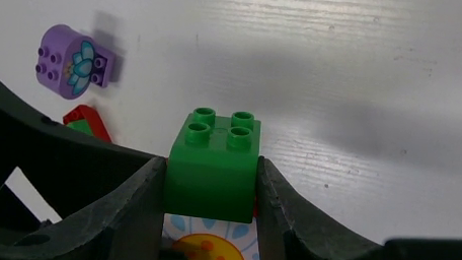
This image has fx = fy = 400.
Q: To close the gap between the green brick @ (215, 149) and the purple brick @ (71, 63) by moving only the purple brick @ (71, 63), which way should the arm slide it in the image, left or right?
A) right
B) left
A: A)
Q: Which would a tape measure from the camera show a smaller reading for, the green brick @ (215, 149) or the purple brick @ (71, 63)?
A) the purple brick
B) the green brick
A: B)
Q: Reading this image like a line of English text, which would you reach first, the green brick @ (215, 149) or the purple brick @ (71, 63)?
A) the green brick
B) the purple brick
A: B)
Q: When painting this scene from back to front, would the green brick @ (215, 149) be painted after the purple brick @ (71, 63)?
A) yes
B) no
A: A)
